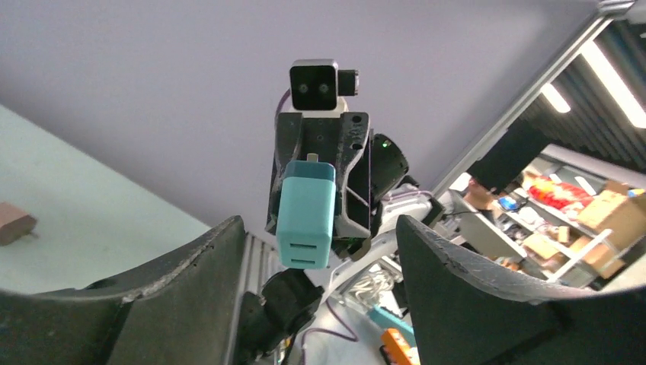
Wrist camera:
In the pointing direction, the distance still to close between the jaws and the plug is 0.007 meters.
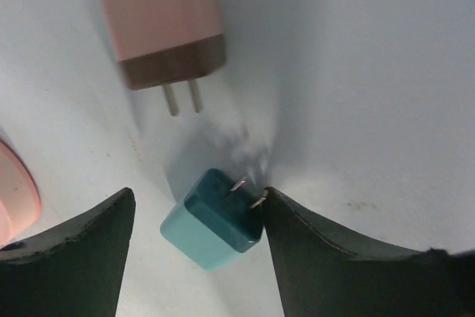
In the pointing direction, the distance still to close between the jaws and the pink-and-brown adapter is 0.016 meters.
